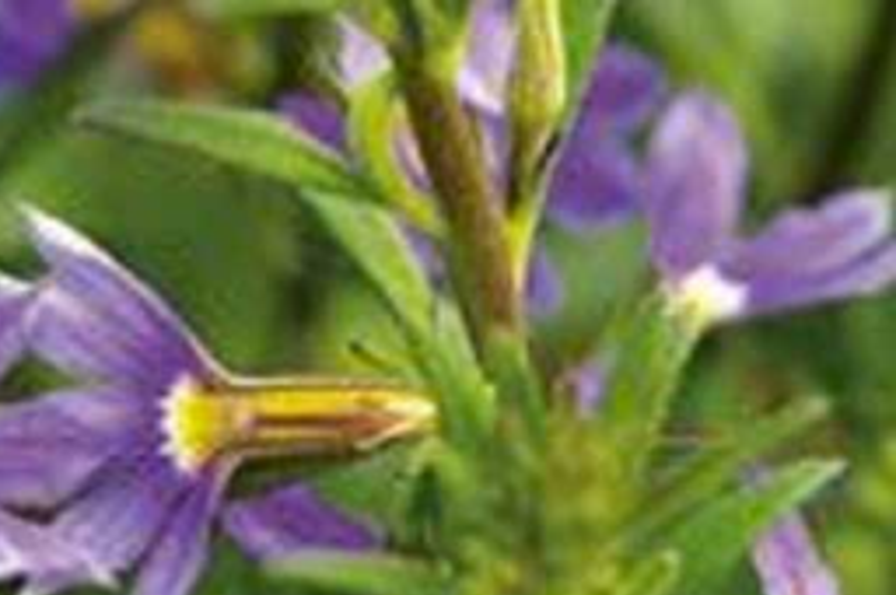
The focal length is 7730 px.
Any idea how wide the fan flower at <176, 432> is?

17mm

Give the 3D distance separating the fan flower at <176, 432> and the green stem at <463, 201>.

20mm

What's the range from the camera to the fan flower at <176, 432>?

345mm

